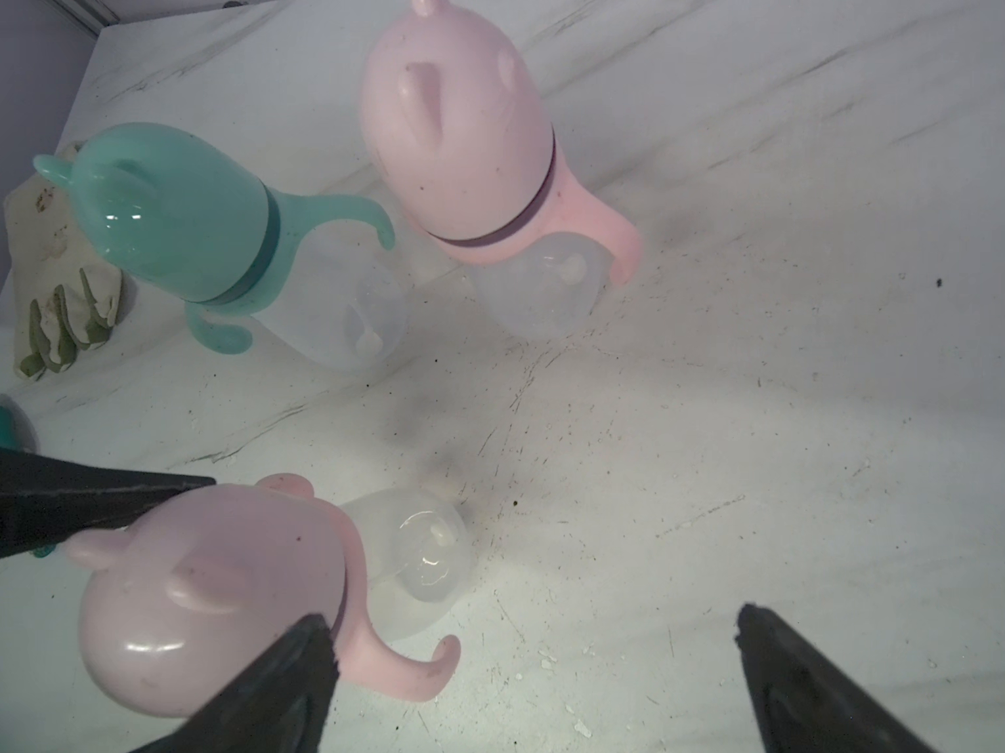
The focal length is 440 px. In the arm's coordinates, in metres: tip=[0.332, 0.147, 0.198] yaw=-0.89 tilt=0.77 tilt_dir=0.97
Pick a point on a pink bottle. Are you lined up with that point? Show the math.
Pink bottle: pixel (210, 588)
Going straight down, the gripper lands at: (613, 559)
Offset right in the picture ≈ -0.098 m
Offset up in the picture ≈ 0.003 m
Picture right, in the arm's axes = (cos(yaw), sin(yaw)) = (cos(-0.89), sin(-0.89)) = (0.629, -0.777)
Picture up, in the arm's axes = (-sin(yaw), cos(yaw)) = (0.777, 0.629)
Move = offset right × picture right + offset up × picture up = -0.098 × (0.629, -0.777) + 0.003 × (0.777, 0.629) = (-0.059, 0.078) m
Target = tip + move = (0.332, 0.147) + (-0.059, 0.078) = (0.273, 0.225) m
Length of the move = √((-0.059)² + 0.078²) = 0.098 m
Lined up (within 0.02 m)? 0.098 ≥ 0.02, so no
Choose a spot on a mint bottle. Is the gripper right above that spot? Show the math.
Mint bottle: pixel (176, 212)
Going straight down, the gripper lands at: (613, 559)
Offset right in the picture ≈ -0.157 m
Offset up in the picture ≈ 0.134 m
Picture right, in the arm's axes = (cos(yaw), sin(yaw)) = (cos(-0.89), sin(-0.89)) = (0.629, -0.777)
Picture up, in the arm's axes = (-sin(yaw), cos(yaw)) = (0.777, 0.629)
Move = offset right × picture right + offset up × picture up = -0.157 × (0.629, -0.777) + 0.134 × (0.777, 0.629) = (0.005, 0.206) m
Target = tip + move = (0.332, 0.147) + (0.005, 0.206) = (0.337, 0.353) m
Length of the move = √(0.005² + 0.206²) = 0.206 m
Lined up (within 0.02 m)? 0.206 ≥ 0.02, so no
